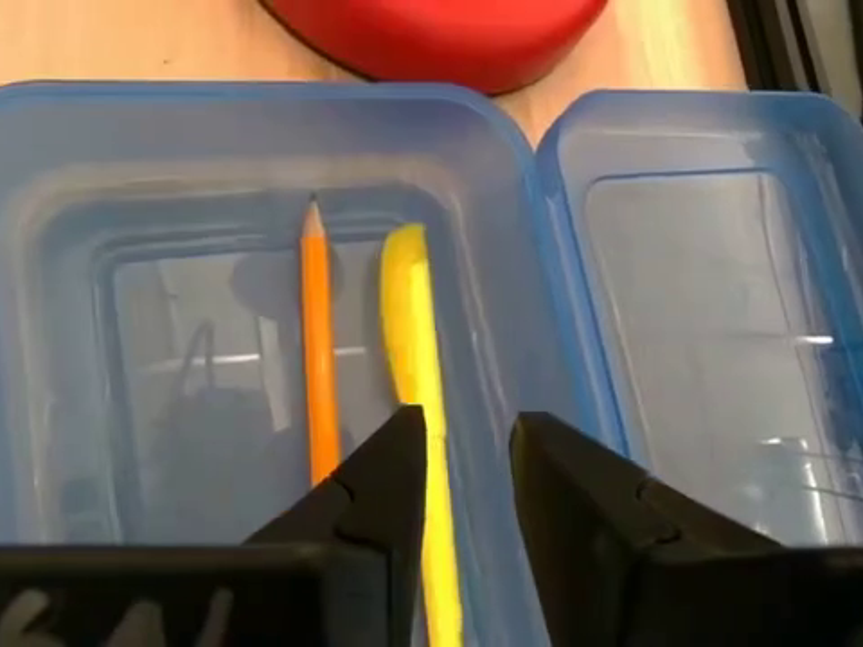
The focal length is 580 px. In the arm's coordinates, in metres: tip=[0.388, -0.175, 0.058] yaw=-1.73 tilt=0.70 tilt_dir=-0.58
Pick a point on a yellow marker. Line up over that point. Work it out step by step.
Yellow marker: at (416, 360)
Where the gripper would land: (378, 445)
Error right in the image: about 0.008 m
Error up in the image: about 0.022 m
Image right, in the arm's axes = (cos(yaw), sin(yaw)) = (cos(-1.73), sin(-1.73)) = (-0.159, -0.987)
Image up, in the arm's axes = (-sin(yaw), cos(yaw)) = (0.987, -0.159)
Move = error right * image right + error up * image up = 0.008 * (-0.159, -0.987) + 0.022 * (0.987, -0.159) = (0.020, -0.011) m
Target = tip + move = (0.388, -0.175) + (0.020, -0.011) = (0.408, -0.186) m
Distance to move = sqrt(0.020^2 + (-0.011)^2) = 0.023 m
Lined up before the move (within 0.02 m)? 0.023 >= 0.02, so no
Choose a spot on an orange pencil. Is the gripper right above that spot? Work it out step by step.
Orange pencil: at (317, 342)
Where the gripper would land: (378, 445)
Error right in the image: about -0.020 m
Error up in the image: about 0.027 m
Image right, in the arm's axes = (cos(yaw), sin(yaw)) = (cos(-1.73), sin(-1.73)) = (-0.159, -0.987)
Image up, in the arm's axes = (-sin(yaw), cos(yaw)) = (0.987, -0.159)
Move = error right * image right + error up * image up = -0.020 * (-0.159, -0.987) + 0.027 * (0.987, -0.159) = (0.030, 0.015) m
Target = tip + move = (0.388, -0.175) + (0.030, 0.015) = (0.418, -0.160) m
Distance to move = sqrt(0.030^2 + 0.015^2) = 0.034 m
Lined up (within 0.02 m)? 0.034 >= 0.02, so no
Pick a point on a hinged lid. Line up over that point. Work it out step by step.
Hinged lid: at (732, 324)
Where the gripper would land: (378, 445)
Error right in the image: about 0.132 m
Error up in the image: about 0.046 m
Image right, in the arm's axes = (cos(yaw), sin(yaw)) = (cos(-1.73), sin(-1.73)) = (-0.159, -0.987)
Image up, in the arm's axes = (-sin(yaw), cos(yaw)) = (0.987, -0.159)
Move = error right * image right + error up * image up = 0.132 * (-0.159, -0.987) + 0.046 * (0.987, -0.159) = (0.024, -0.138) m
Target = tip + move = (0.388, -0.175) + (0.024, -0.138) = (0.412, -0.313) m
Distance to move = sqrt(0.024^2 + (-0.138)^2) = 0.140 m
Lined up before the move (within 0.02 m)? 0.140 >= 0.02, so no
